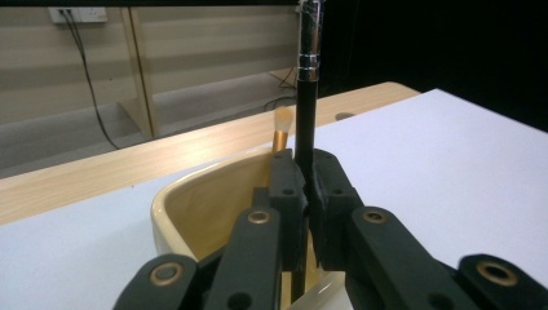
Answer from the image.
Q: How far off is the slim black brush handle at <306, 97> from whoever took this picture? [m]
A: 0.09 metres
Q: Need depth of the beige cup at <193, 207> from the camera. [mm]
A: 141 millimetres
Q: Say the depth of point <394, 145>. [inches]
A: 15 inches
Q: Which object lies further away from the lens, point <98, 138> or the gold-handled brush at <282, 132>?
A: Point <98, 138>
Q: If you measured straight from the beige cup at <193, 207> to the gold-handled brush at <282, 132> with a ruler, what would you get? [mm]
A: 62 millimetres
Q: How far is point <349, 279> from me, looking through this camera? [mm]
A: 78 millimetres
